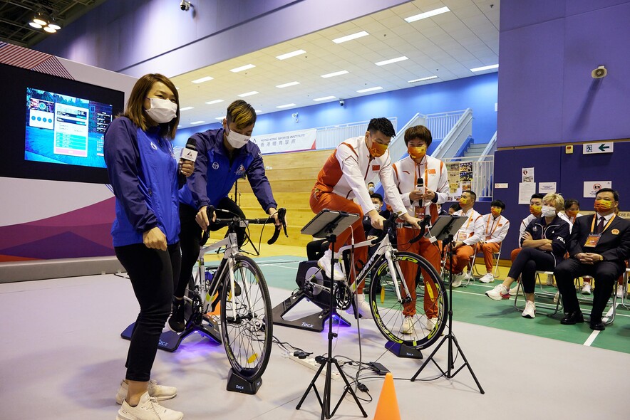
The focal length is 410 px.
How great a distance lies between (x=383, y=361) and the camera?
9.09ft

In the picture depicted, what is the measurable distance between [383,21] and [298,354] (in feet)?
33.3

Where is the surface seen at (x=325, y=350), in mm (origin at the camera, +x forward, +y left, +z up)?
(2992, -75, -1022)

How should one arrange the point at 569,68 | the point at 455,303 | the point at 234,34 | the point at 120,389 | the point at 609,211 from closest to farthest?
the point at 120,389
the point at 609,211
the point at 455,303
the point at 569,68
the point at 234,34

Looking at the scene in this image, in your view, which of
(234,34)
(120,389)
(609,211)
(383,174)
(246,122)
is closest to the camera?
(120,389)

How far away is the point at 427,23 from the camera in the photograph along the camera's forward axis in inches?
435

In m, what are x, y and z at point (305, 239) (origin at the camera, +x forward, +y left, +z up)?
(11.48, 0.27, -0.82)

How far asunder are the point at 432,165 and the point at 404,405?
2090 mm

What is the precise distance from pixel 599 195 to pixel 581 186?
3.59 meters

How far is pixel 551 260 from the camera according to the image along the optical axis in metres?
4.34

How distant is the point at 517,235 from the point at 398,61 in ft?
28.4

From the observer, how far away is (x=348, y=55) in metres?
13.5

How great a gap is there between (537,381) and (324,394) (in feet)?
4.78

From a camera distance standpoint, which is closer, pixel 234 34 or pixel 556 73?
pixel 556 73

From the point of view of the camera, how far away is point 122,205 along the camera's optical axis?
1799 mm

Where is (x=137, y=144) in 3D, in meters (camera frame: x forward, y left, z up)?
(1.86, 0.80, 0.29)

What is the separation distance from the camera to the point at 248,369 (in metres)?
2.30

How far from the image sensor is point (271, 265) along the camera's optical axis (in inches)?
305

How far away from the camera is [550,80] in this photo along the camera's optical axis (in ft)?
24.7

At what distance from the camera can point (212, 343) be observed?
310 centimetres

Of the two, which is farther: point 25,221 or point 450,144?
point 450,144

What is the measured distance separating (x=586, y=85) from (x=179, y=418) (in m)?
8.14

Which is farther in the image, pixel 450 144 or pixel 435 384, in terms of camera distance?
pixel 450 144
